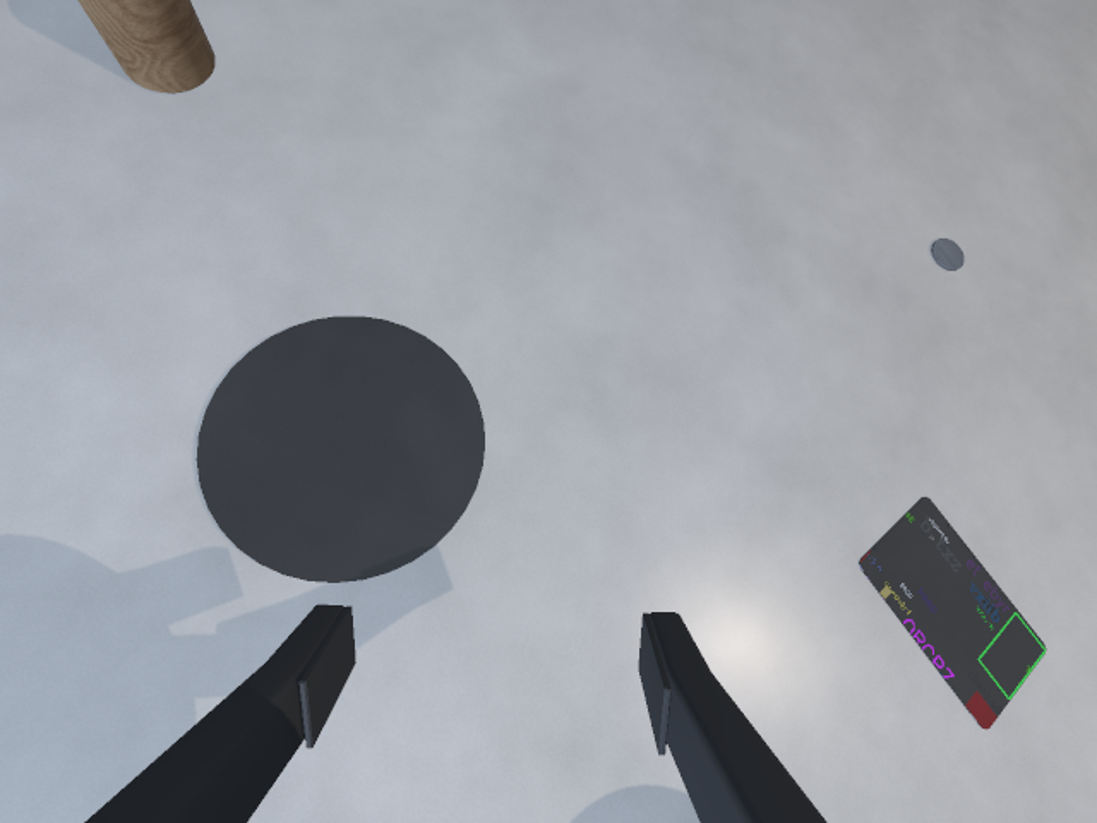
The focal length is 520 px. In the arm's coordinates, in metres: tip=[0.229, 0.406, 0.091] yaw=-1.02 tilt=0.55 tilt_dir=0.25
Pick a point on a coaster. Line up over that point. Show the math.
Coaster: pixel (341, 450)
Spot straight below the gripper: (477, 608)
Gap right in the image ~ -0.056 m
Gap up in the image ~ 0.056 m
Image right, in the arm's axes = (cos(yaw), sin(yaw)) = (cos(-1.02), sin(-1.02)) = (0.523, -0.852)
Image up, in the arm's axes = (-sin(yaw), cos(yaw)) = (0.852, 0.523)
Move = gap right * image right + gap up * image up = -0.056 * (0.523, -0.852) + 0.056 * (0.852, 0.523) = (0.018, 0.077) m
Target = tip + move = (0.229, 0.406) + (0.018, 0.077) = (0.247, 0.483) m
Length of the move = sqrt(0.018**2 + 0.077**2) = 0.079 m
Lined up to begin with (within 0.02 m)? 0.079 >= 0.02, so no
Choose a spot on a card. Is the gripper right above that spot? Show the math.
Card: pixel (953, 611)
Spot straight below the gripper: (477, 608)
Gap right in the image ~ 0.214 m
Gap up in the image ~ 0.000 m
Image right, in the arm's axes = (cos(yaw), sin(yaw)) = (cos(-1.02), sin(-1.02)) = (0.523, -0.852)
Image up, in the arm's axes = (-sin(yaw), cos(yaw)) = (0.852, 0.523)
Move = gap right * image right + gap up * image up = 0.214 * (0.523, -0.852) + 0.000 * (0.852, 0.523) = (0.112, -0.182) m
Target = tip + move = (0.229, 0.406) + (0.112, -0.182) = (0.341, 0.224) m
Length of the move = sqrt(0.112**2 + (-0.182)**2) = 0.214 m
Lined up (within 0.02 m)? 0.214 >= 0.02, so no
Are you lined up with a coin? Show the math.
Coin: pixel (947, 254)
Spot straight below the gripper: (477, 608)
Gap right in the image ~ 0.251 m
Gap up in the image ~ 0.189 m
Image right, in the arm's axes = (cos(yaw), sin(yaw)) = (cos(-1.02), sin(-1.02)) = (0.523, -0.852)
Image up, in the arm's axes = (-sin(yaw), cos(yaw)) = (0.852, 0.523)
Move = gap right * image right + gap up * image up = 0.251 * (0.523, -0.852) + 0.189 * (0.852, 0.523) = (0.292, -0.115) m
Target = tip + move = (0.229, 0.406) + (0.292, -0.115) = (0.521, 0.291) m
Length of the move = sqrt(0.292**2 + (-0.115)**2) = 0.314 m
Lined up (within 0.02 m)? 0.314 >= 0.02, so no
